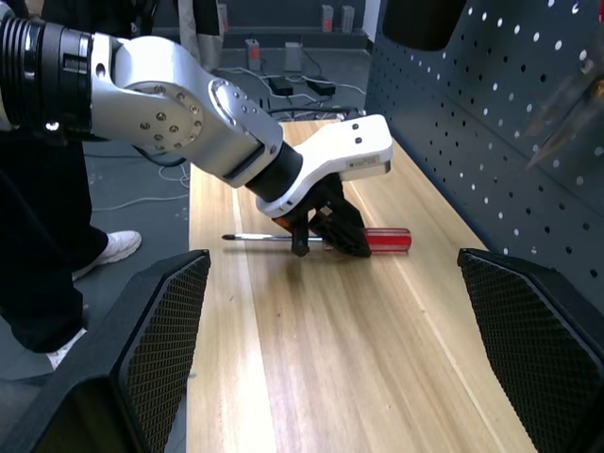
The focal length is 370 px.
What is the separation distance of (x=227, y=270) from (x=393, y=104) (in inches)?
16.62

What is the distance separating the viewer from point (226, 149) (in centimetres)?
27.2

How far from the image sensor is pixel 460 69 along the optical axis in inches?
16.99

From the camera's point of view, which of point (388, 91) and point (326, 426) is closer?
point (326, 426)

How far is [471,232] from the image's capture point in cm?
42.0

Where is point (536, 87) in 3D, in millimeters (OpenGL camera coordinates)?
(212, 122, -328)

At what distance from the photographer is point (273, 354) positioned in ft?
0.971

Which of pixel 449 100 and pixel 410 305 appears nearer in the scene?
pixel 410 305

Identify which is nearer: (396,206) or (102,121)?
(102,121)

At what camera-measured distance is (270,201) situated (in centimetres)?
32.2

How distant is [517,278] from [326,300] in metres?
0.271

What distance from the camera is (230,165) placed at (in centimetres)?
28.6

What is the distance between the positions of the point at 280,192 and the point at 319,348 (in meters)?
0.133

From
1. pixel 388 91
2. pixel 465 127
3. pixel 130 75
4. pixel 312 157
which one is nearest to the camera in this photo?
pixel 130 75

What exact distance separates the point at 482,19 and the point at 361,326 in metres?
0.334

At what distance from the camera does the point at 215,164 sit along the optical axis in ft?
0.928

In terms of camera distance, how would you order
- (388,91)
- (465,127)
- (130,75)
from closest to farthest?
(130,75)
(465,127)
(388,91)

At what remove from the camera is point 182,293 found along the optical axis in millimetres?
82

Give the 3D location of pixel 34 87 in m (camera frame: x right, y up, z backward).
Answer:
(-0.149, 0.077, -0.208)

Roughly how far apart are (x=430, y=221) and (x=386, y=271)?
0.331 ft

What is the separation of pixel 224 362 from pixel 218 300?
0.201 feet

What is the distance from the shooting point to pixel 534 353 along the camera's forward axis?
72mm

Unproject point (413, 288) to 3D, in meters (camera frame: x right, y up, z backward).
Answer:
(0.112, -0.062, -0.359)
